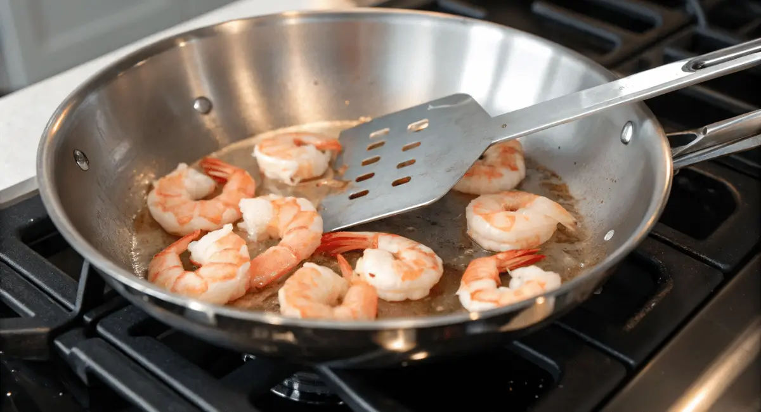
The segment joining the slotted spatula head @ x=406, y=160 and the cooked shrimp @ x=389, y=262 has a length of 88mm.
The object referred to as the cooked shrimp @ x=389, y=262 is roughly 58mm long.
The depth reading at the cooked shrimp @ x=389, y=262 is 551mm.
